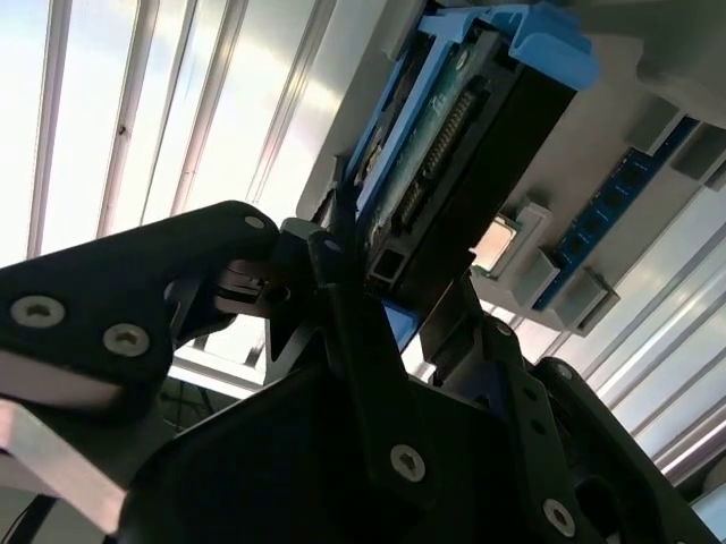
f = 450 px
- How far back from the lens is the spot at [525, 99] in m? Digits only.
= 0.096
- More than 0.4 meters between the camera and the spot at [414, 52]?
= no
- How much distance separates the camera from the spot at [539, 91] in m? Digits only.
= 0.094
- Which is closer to where the photo was taken from, the spot at [207, 143] or the spot at [691, 113]?
= spot at [691, 113]
